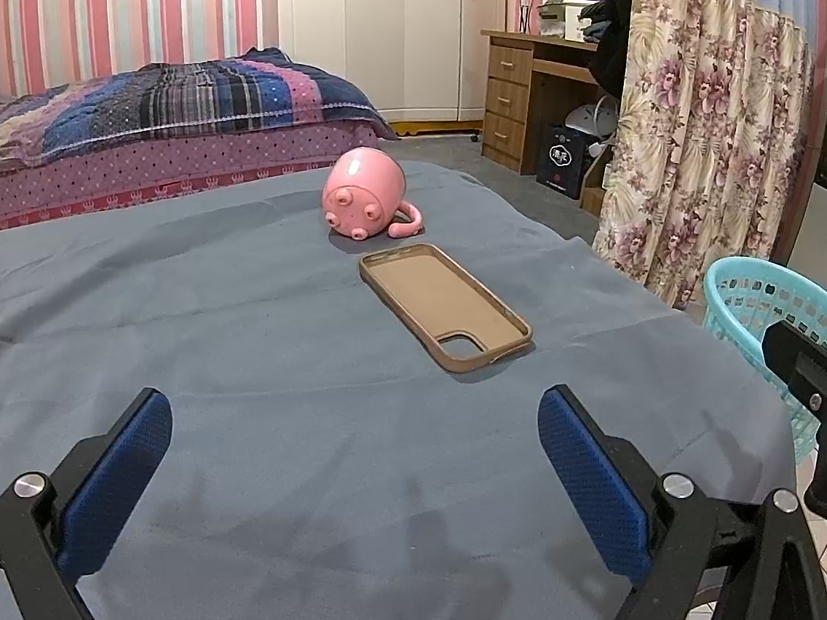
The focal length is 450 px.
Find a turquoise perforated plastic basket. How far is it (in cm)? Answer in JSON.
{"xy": [738, 291], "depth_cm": 39.9}
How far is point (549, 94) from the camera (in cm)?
201.1
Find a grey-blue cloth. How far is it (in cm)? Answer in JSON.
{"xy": [354, 554], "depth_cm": 17.3}
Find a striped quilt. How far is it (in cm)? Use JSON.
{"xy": [257, 90], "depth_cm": 123.8}
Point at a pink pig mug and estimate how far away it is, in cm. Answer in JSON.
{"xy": [362, 199], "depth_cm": 41.5}
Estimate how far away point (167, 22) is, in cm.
258.1
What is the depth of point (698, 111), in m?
0.767
